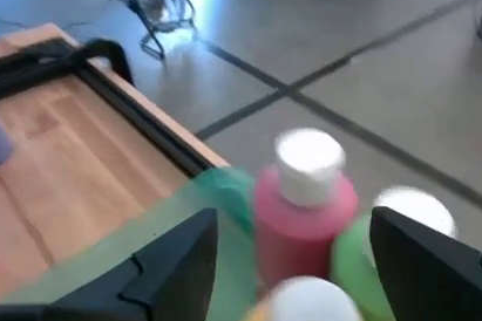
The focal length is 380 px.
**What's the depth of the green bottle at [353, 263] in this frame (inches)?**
around 6in

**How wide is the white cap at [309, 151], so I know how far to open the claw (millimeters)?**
around 26mm

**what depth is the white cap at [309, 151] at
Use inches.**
around 6in

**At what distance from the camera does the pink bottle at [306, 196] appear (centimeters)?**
around 16cm

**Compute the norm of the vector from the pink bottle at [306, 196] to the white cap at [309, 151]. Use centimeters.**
around 2cm

